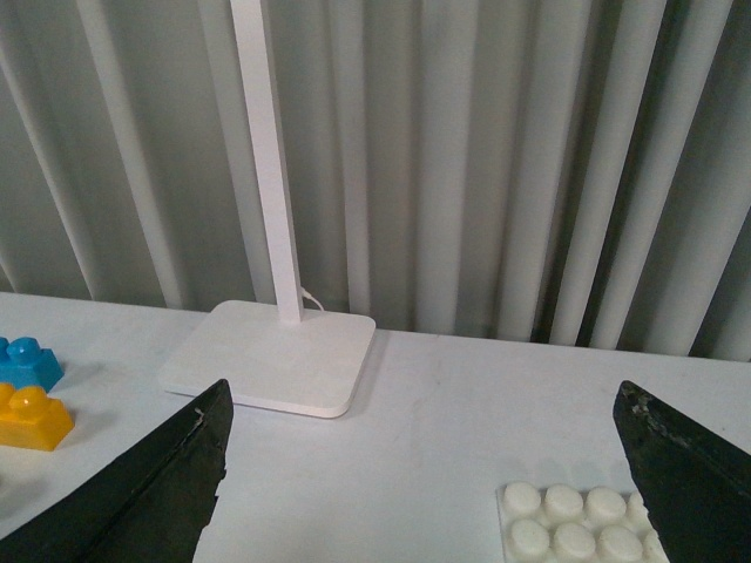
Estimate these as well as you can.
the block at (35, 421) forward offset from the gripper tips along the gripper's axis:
21.1 centimeters
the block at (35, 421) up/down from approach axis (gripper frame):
23.1 centimeters down
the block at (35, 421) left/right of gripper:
left
